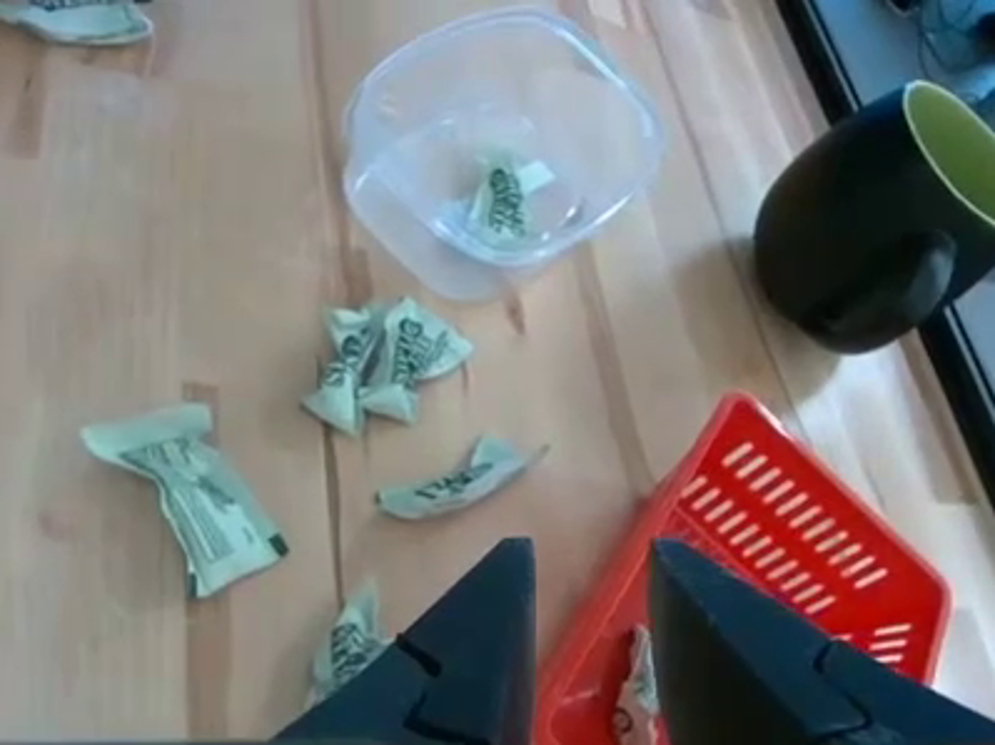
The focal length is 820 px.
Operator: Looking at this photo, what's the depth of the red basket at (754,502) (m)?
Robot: About 0.310 m.
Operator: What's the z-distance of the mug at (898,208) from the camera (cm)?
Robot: It's roughly 34.8 cm from the lens.
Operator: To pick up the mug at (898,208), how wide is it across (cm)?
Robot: Close to 12.9 cm.
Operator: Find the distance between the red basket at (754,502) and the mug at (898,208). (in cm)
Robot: It comes to 14.8 cm.
